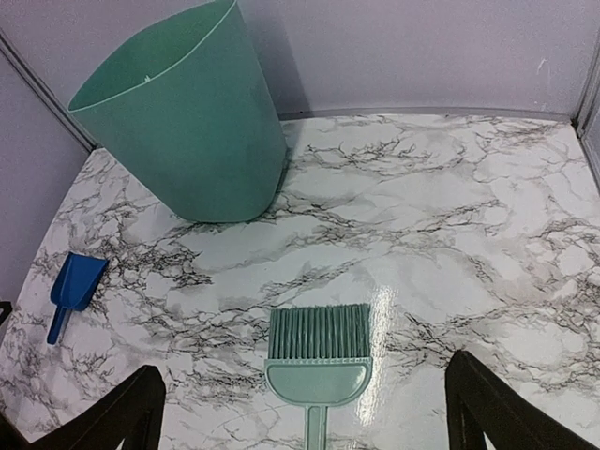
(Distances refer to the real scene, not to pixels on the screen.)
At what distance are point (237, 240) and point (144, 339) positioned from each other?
20.1 centimetres

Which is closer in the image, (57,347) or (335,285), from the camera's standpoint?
(335,285)

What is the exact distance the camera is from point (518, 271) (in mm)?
316

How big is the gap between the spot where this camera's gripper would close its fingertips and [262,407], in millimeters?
278

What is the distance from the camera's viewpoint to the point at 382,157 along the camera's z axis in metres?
0.465

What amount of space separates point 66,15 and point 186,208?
0.507m

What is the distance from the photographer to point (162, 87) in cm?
25.8

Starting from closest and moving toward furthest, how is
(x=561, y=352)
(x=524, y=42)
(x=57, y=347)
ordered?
(x=561, y=352) < (x=524, y=42) < (x=57, y=347)

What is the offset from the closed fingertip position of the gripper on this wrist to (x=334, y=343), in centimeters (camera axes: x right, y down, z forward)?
(4.6, 8.3, 24.7)

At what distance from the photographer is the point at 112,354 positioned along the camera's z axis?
412 mm

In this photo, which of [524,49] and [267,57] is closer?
[524,49]

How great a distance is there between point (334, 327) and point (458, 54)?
1.438 feet

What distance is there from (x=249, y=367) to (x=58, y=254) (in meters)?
0.529

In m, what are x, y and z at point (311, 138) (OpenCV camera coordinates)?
(0.033, -0.141, 0.529)

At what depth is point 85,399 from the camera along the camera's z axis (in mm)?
379

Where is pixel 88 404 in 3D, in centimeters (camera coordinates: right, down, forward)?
(-31.3, 28.0, 37.4)

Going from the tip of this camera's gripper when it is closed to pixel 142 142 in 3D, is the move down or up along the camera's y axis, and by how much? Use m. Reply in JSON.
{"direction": "up", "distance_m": 0.137}

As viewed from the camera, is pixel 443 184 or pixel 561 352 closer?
pixel 561 352

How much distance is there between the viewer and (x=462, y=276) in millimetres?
337

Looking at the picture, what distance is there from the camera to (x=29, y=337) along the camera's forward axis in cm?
48.4

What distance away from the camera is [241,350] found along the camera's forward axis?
368mm

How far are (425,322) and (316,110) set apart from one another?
416 millimetres

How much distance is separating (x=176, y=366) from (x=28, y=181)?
66.6 cm

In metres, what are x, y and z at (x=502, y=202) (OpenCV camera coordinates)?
(0.280, -0.026, 0.367)

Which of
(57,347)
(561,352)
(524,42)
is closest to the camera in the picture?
(561,352)

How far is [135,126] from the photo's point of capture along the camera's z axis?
0.954 ft

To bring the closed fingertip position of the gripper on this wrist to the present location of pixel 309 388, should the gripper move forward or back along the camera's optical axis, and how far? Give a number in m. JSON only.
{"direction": "forward", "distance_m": 0.227}
